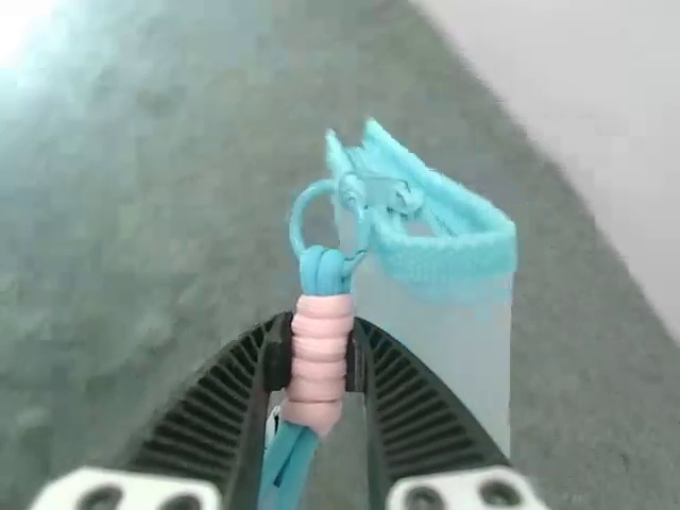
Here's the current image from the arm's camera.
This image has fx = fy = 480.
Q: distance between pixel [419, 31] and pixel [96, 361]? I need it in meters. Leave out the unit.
0.342

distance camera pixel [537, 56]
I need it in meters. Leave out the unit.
0.372

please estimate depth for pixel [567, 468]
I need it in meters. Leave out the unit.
0.328

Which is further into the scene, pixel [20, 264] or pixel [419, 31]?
pixel [419, 31]

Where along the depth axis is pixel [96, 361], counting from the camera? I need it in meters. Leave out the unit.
0.258

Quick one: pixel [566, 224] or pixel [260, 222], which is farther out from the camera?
pixel [566, 224]

